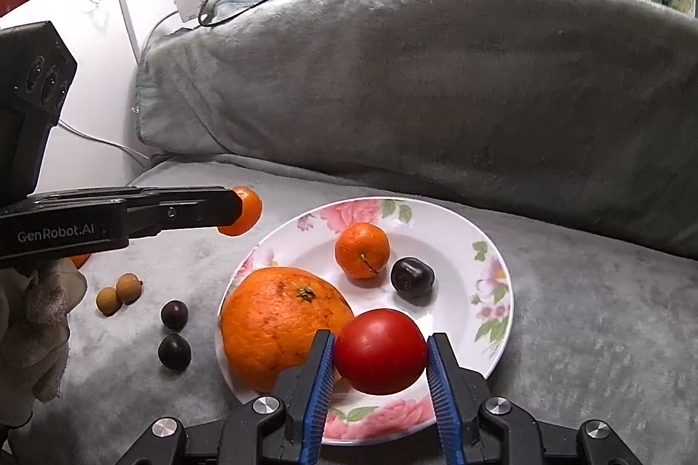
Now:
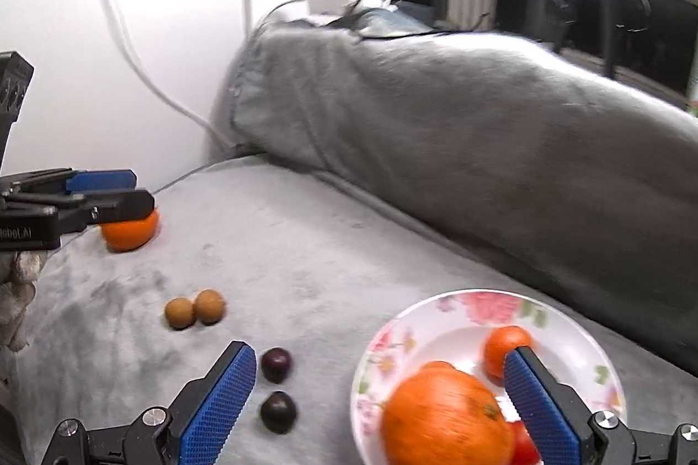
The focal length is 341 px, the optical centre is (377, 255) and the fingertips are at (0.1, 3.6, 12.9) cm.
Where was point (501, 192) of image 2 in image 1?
[346, 112]
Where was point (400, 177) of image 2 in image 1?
[272, 133]
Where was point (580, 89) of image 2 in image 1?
out of view
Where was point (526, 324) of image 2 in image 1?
[391, 221]
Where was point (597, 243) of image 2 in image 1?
[455, 127]
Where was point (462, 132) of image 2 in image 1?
[300, 72]
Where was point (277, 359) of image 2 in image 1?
[172, 310]
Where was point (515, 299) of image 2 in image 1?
[375, 201]
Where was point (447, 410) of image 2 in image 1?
[256, 295]
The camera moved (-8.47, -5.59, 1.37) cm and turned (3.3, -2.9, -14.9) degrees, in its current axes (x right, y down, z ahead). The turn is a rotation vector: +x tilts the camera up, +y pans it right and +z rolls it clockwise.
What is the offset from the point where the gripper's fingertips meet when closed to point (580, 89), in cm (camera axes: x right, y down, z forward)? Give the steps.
Match in image 1: out of view, so can't triangulate
Depth ≈ 19.6 cm
Right of the camera ≈ 14.9 cm
Down from the camera ≈ -12.2 cm
Offset = (right, down, depth) - fingertips = (14.9, -12.2, 19.6) - (0.1, 3.6, 12.9) = (14.8, -15.8, 6.7) cm
Between the fingers? no
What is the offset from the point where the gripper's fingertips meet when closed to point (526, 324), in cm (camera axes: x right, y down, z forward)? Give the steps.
Match in image 1: (391, 221)
Lens distortion: too large to triangulate
Depth ≈ 23.4 cm
Right of the camera ≈ 11.2 cm
Down from the camera ≈ 5.2 cm
Offset = (right, down, depth) - fingertips = (11.2, 5.2, 23.4) - (0.1, 3.6, 12.9) = (11.1, 1.6, 10.5) cm
Between the fingers? no
